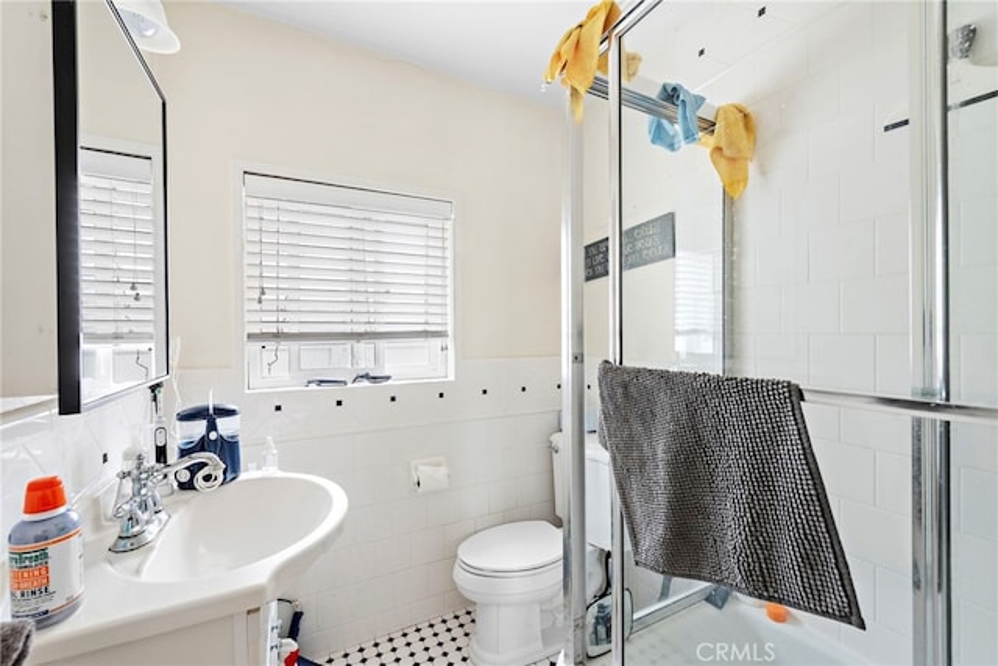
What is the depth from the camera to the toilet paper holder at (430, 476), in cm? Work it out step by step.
Opposite edges: (410, 474), (449, 474)
True size across the line of sight ~ 16.0 cm
Size in the image = 449 - 410 = 39 px
Focal length ~ 430 px
Depth = focal length * true size / size in the image = 430 * 16.0 / 39 = 176.4 cm
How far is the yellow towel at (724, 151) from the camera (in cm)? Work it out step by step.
Opposite edges: (747, 108), (726, 193)
True size across the line of sight ~ 26.9 cm
Size in the image = sqrt((747 - 726)**2 + (193 - 108)**2) = 88 px
Depth = focal length * true size / size in the image = 430 * 26.9 / 88 = 131.4 cm
